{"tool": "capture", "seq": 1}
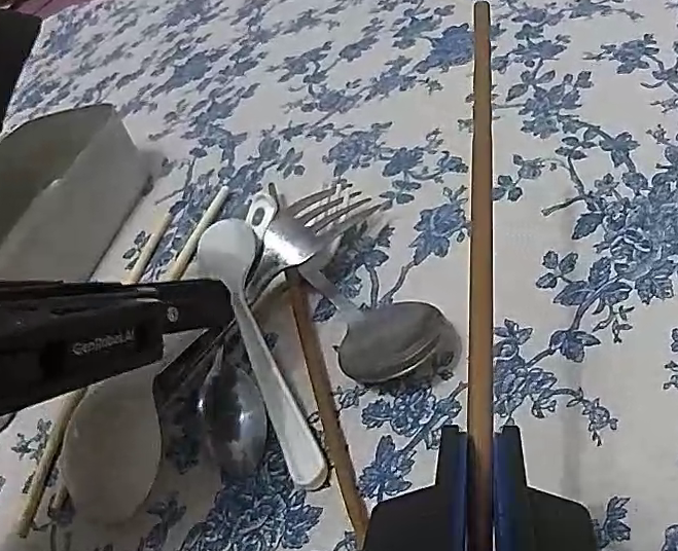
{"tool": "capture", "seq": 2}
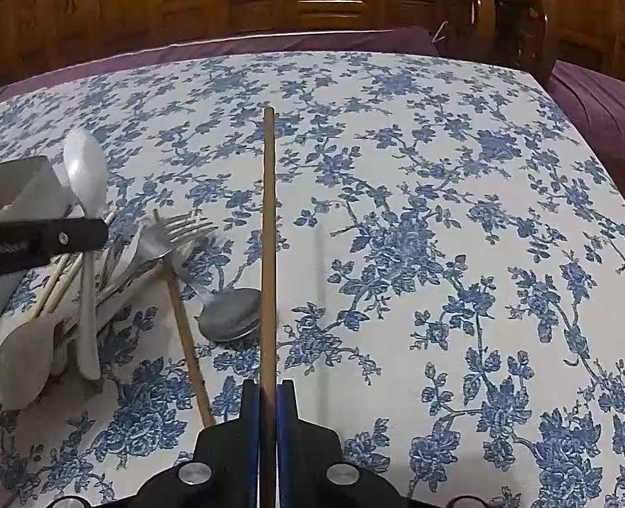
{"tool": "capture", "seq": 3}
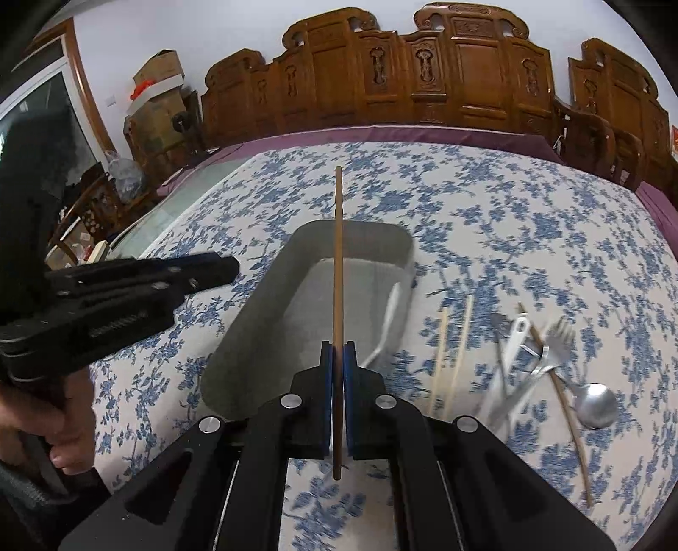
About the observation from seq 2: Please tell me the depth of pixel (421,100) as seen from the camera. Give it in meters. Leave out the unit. 0.455
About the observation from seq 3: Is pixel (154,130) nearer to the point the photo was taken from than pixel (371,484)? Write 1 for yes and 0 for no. 0
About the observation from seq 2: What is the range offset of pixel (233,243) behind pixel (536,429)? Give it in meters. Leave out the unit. 0.109
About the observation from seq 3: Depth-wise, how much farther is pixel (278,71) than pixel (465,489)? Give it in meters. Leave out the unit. 1.017
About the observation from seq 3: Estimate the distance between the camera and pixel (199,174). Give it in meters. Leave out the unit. 0.755
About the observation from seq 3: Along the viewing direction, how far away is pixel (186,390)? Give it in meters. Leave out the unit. 0.225
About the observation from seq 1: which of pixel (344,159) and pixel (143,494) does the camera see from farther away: pixel (344,159)
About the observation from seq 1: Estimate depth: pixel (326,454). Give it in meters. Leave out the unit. 0.229
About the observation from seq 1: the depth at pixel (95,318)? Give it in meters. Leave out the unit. 0.155
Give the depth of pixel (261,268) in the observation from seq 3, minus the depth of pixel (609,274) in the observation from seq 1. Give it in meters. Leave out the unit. 0.085
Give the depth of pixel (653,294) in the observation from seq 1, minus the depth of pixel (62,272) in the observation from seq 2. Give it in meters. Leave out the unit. -0.050
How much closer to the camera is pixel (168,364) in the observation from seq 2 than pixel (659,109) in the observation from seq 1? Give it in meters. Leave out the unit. 0.083
